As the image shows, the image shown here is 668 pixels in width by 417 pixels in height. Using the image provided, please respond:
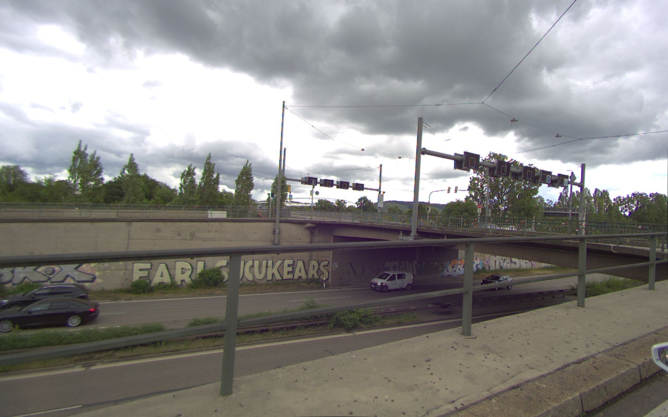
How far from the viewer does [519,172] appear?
31.7 m

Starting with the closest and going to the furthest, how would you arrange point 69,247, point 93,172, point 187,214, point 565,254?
point 565,254 < point 69,247 < point 187,214 < point 93,172

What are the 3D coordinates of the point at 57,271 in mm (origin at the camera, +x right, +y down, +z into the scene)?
(-21585, 4499, 26522)

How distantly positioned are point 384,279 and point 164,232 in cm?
2157

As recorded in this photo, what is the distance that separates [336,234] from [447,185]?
27.9 metres

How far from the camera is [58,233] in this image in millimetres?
26532

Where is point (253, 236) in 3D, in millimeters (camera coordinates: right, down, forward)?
(-8275, 2399, 34215)

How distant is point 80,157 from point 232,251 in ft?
63.9

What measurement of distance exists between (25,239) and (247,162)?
79.8 ft

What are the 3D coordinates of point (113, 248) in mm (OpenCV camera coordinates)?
(-18431, 2987, 28315)

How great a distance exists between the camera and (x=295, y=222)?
1438 inches

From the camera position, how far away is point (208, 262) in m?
32.1

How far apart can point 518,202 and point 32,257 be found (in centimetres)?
8440

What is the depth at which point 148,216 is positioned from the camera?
2952cm

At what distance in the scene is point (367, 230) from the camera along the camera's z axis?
32.7m

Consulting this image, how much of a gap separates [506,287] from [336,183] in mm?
31223

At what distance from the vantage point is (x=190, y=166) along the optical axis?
41.9 metres

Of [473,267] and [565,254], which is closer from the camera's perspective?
[565,254]

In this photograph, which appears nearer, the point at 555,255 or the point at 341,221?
the point at 555,255

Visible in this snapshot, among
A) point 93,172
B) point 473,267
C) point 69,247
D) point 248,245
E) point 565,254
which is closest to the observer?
point 565,254

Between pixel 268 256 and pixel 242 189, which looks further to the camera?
pixel 242 189

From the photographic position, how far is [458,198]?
7491cm

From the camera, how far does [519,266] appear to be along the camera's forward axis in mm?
58363
